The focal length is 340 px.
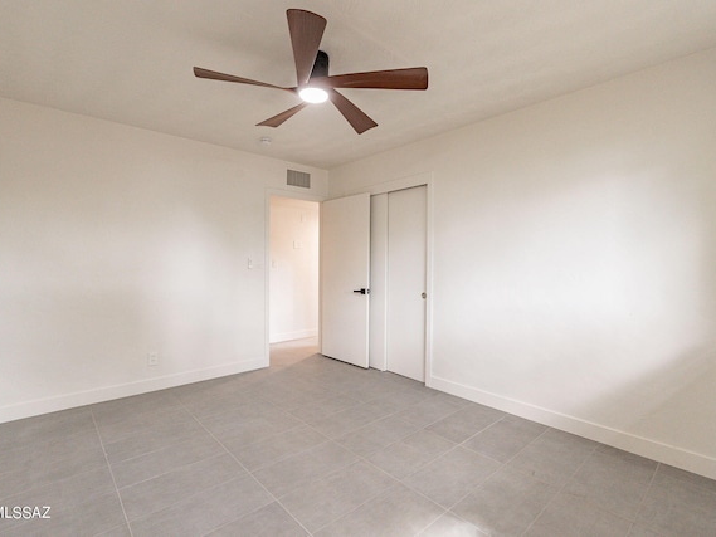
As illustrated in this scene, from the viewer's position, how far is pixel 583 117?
2604mm

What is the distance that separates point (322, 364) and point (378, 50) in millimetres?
3474

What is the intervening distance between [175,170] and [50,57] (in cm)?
139

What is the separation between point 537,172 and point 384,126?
1.40m

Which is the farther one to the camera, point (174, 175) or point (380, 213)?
point (380, 213)

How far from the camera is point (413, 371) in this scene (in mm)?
3810

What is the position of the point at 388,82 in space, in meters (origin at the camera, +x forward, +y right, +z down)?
(1.87, 0.16, -1.02)

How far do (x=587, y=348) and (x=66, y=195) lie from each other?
173 inches

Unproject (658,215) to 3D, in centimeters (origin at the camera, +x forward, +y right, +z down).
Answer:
(231, 196, -34)

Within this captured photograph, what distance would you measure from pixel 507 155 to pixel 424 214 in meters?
0.99

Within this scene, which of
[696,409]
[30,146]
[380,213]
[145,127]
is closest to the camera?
[696,409]

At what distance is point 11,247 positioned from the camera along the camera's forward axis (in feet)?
8.57

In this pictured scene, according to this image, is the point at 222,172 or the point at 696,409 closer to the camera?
the point at 696,409

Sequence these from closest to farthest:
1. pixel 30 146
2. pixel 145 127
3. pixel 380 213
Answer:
pixel 30 146 < pixel 145 127 < pixel 380 213

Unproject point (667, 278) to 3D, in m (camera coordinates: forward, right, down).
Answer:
(2.29, 1.99, 0.07)

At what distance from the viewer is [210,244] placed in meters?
3.70

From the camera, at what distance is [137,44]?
2.00 meters

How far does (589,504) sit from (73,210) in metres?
4.24

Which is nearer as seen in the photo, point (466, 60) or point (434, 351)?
point (466, 60)

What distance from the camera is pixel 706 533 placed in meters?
1.71

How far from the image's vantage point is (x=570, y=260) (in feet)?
8.79

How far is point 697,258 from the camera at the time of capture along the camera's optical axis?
2192mm

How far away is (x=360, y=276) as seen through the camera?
4.24m
